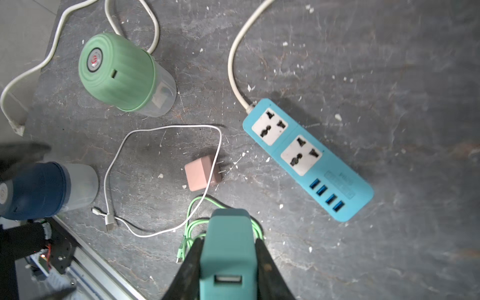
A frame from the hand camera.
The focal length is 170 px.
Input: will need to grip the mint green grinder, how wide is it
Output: ~8.1 cm
